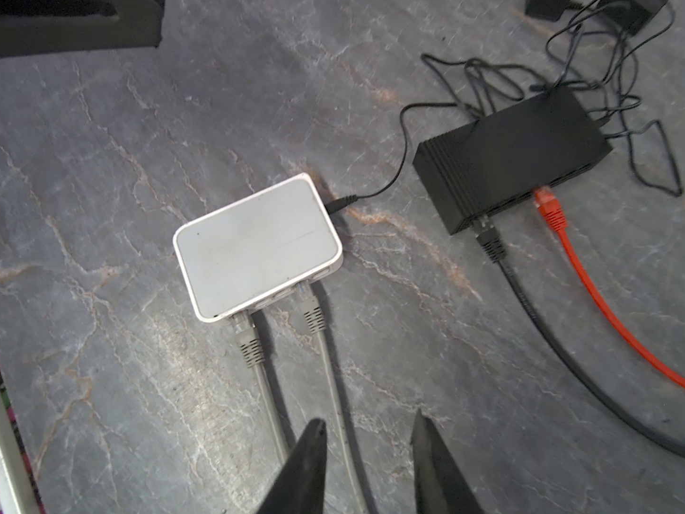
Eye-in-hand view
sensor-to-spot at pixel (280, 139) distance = 27.7 centimetres
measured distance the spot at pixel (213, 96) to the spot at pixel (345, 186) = 14.3 centimetres
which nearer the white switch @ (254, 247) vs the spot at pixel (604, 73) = the white switch @ (254, 247)
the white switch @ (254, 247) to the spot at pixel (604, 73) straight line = 35.3 centimetres
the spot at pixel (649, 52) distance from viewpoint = 28.8 centimetres
